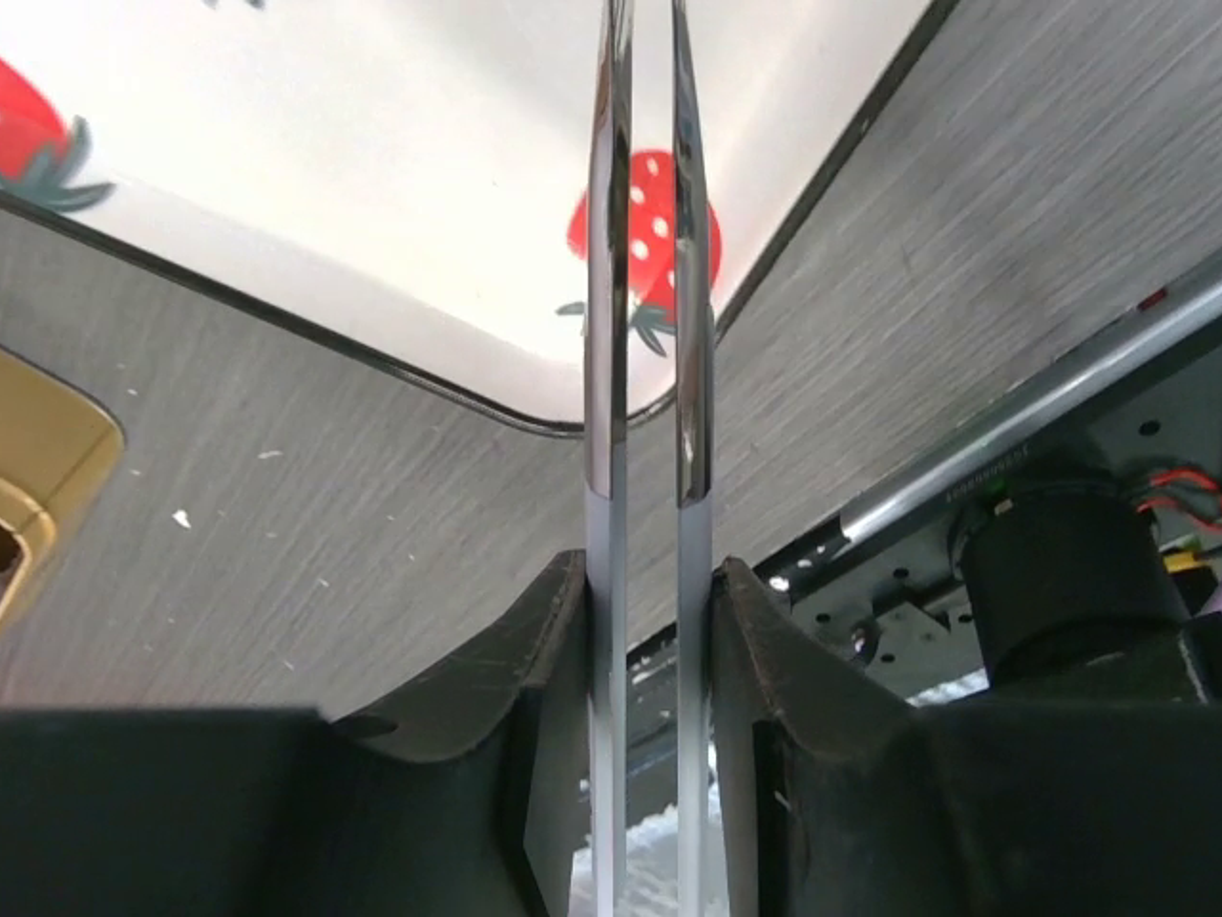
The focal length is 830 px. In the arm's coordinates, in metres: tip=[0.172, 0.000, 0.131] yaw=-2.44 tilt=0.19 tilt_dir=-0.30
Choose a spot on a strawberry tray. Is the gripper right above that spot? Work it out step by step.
Strawberry tray: at (327, 151)
Going straight down, the gripper lands at: (695, 254)
Gap right in the picture ~ -0.102 m
Gap up in the picture ~ 0.029 m
Picture right, in the arm's axes = (cos(yaw), sin(yaw)) = (cos(-2.44), sin(-2.44)) = (-0.764, -0.645)
Picture up, in the arm's axes = (-sin(yaw), cos(yaw)) = (0.645, -0.764)
Move = gap right * picture right + gap up * picture up = -0.102 * (-0.764, -0.645) + 0.029 * (0.645, -0.764) = (0.097, 0.044) m
Target = tip + move = (0.172, 0.000) + (0.097, 0.044) = (0.269, 0.044) m
Distance to move = sqrt(0.097**2 + 0.044**2) = 0.107 m
Lined up (within 0.02 m)? 0.107 >= 0.02, so no
